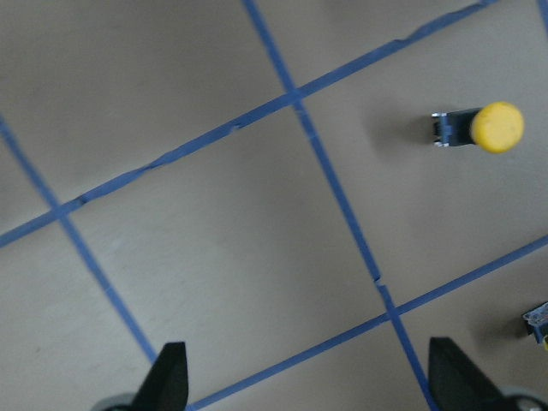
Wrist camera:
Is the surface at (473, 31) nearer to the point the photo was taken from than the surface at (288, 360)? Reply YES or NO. YES
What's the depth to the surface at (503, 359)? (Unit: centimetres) 44.7 centimeters
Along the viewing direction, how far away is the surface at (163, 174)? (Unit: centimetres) 37.0 centimeters
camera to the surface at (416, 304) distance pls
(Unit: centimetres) 42.2 centimeters
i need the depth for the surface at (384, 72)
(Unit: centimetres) 36.4 centimeters
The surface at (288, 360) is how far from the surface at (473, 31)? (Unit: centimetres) 37.0 centimeters
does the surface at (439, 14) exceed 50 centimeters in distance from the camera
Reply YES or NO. NO
